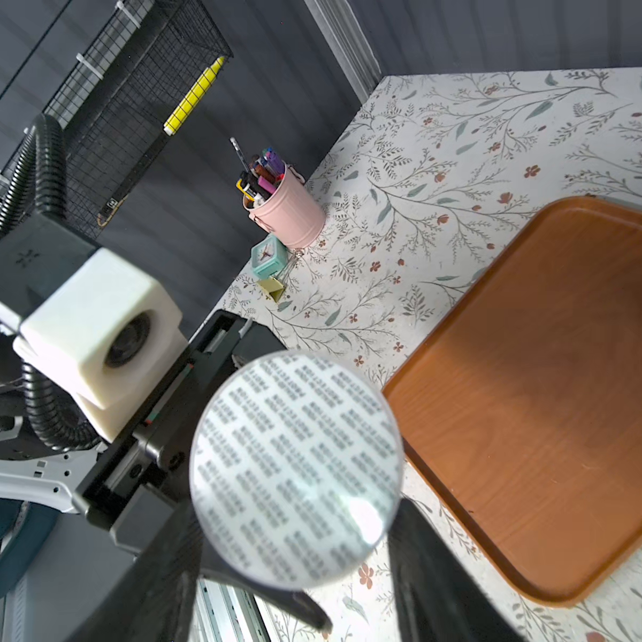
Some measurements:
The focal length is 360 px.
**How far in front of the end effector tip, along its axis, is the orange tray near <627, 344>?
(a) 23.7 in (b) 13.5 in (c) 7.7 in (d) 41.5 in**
(c)

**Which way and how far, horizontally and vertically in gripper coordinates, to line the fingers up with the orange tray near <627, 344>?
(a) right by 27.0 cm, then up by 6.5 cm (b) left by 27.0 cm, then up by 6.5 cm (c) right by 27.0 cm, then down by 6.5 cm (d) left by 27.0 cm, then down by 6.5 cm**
(c)

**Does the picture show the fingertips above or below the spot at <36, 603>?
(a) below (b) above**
(b)

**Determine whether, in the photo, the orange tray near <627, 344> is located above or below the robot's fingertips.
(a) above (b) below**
(a)

